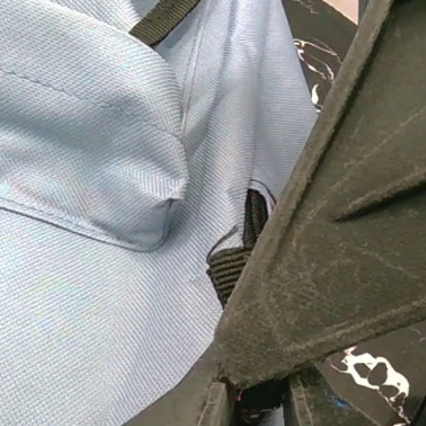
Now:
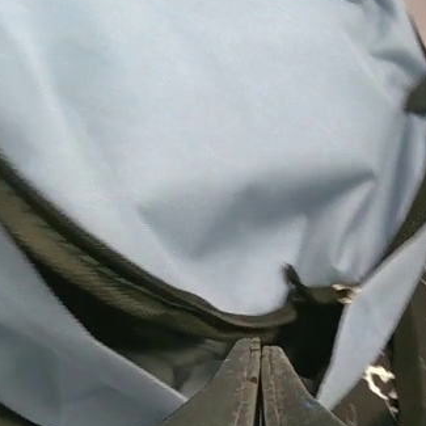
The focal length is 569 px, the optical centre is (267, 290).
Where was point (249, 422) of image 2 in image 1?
on the gripper
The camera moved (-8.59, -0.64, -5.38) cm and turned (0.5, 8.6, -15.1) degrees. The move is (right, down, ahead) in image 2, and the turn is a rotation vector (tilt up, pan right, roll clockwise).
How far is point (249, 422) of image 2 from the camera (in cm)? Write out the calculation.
Match in image 1: it moves with the camera, so can't triangulate
Estimated depth ~ 9.5 cm
